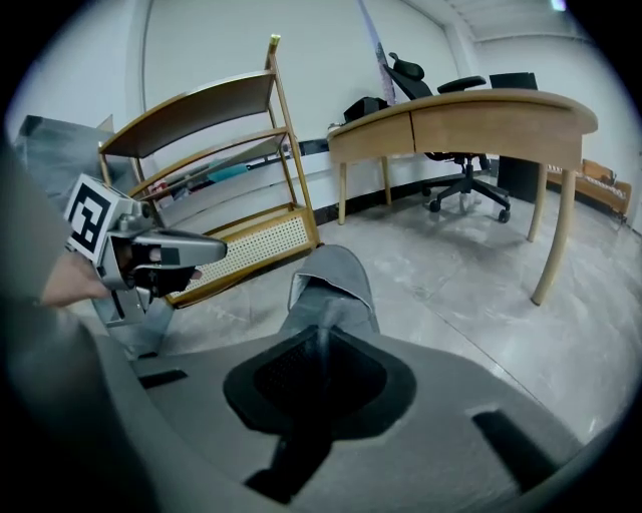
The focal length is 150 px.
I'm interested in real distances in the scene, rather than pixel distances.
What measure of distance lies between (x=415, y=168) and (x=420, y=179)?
4.61 inches

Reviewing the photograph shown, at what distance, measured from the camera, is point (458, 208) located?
72.0 centimetres

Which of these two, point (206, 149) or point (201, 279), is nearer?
point (206, 149)

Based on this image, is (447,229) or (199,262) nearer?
(199,262)

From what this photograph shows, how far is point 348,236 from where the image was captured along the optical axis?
2.262ft

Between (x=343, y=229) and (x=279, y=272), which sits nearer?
(x=279, y=272)

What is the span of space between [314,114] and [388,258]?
1022mm

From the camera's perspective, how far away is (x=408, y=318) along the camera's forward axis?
0.292 metres

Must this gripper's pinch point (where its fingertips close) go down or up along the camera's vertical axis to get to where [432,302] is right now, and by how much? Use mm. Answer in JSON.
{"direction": "down", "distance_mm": 67}

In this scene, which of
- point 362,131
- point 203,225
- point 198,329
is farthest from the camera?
point 203,225

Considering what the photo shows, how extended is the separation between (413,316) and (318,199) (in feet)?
2.407

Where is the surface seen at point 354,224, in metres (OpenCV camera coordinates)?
(0.170, -0.151, 0.800)

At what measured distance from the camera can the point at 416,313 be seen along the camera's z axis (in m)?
0.297

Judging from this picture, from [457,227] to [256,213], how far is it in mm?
977

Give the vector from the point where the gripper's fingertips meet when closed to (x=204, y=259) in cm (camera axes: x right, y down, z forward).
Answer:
(-13.4, -4.5, 4.3)

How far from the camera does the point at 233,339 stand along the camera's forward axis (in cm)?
33.0

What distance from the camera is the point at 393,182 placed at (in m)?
0.984

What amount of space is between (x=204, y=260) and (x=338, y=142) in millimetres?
660

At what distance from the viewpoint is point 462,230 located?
523 millimetres

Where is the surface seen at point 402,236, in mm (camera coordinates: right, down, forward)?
(334, -66, 589)

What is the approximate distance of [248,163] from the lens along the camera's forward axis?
0.707 metres

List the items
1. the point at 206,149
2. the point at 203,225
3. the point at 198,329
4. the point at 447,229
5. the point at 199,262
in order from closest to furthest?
the point at 199,262 → the point at 206,149 → the point at 198,329 → the point at 447,229 → the point at 203,225

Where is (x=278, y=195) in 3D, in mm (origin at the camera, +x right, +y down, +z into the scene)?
(-232, -293, 730)

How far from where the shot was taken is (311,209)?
1.761 feet

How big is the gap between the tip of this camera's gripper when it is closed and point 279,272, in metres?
0.483

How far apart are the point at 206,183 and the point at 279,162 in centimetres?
37.4

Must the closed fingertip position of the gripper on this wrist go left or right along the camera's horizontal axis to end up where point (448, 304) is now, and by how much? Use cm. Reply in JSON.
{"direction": "right", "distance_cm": 30.5}
